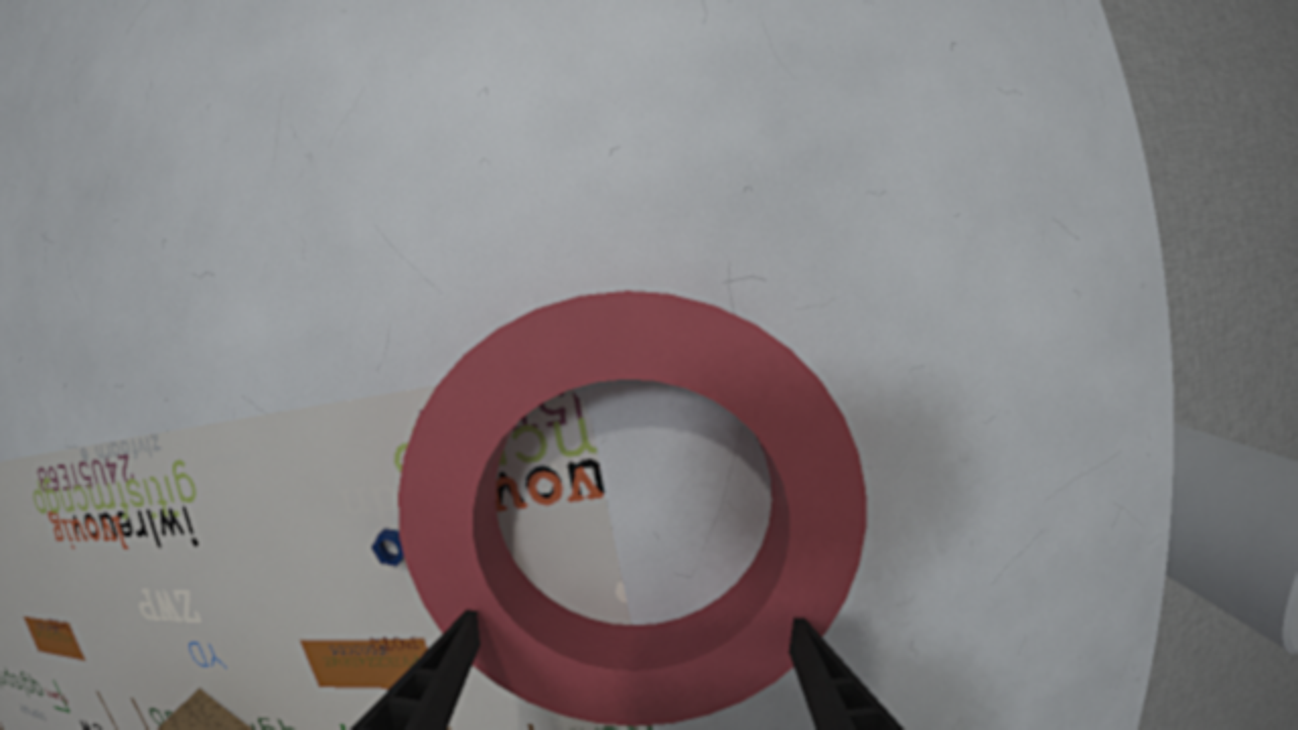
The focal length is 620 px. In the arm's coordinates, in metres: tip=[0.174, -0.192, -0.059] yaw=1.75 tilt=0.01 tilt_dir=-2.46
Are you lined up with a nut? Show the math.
Nut: at (384, 550)
Going straight down, the gripper lands at: (636, 589)
Gap right in the picture ~ -0.075 m
Gap up in the picture ~ 0.007 m
Picture right, in the arm's axes = (cos(yaw), sin(yaw)) = (cos(1.75), sin(1.75)) = (-0.178, 0.984)
Picture up, in the arm's axes = (-sin(yaw), cos(yaw)) = (-0.984, -0.178)
Move = gap right * picture right + gap up * picture up = -0.075 * (-0.178, 0.984) + 0.007 * (-0.984, -0.178) = (0.006, -0.075) m
Target = tip + move = (0.174, -0.192) + (0.006, -0.075) = (0.180, -0.267) m
Length of the move = sqrt(0.006**2 + (-0.075)**2) = 0.075 m
Lined up (within 0.02 m)? 0.075 >= 0.02, so no
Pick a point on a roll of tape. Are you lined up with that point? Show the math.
Roll of tape: at (611, 653)
Going straight down, the gripper lands at: (636, 589)
Gap right in the picture ~ -0.006 m
Gap up in the picture ~ -0.012 m
Picture right, in the arm's axes = (cos(yaw), sin(yaw)) = (cos(1.75), sin(1.75)) = (-0.178, 0.984)
Picture up, in the arm's axes = (-sin(yaw), cos(yaw)) = (-0.984, -0.178)
Move = gap right * picture right + gap up * picture up = -0.006 * (-0.178, 0.984) + (-0.012) * (-0.984, -0.178) = (0.013, -0.004) m
Target = tip + move = (0.174, -0.192) + (0.013, -0.004) = (0.187, -0.196) m
Length of the move = sqrt(0.013**2 + (-0.004)**2) = 0.014 m
Lined up (within 0.02 m)? 0.014 < 0.02, so yes
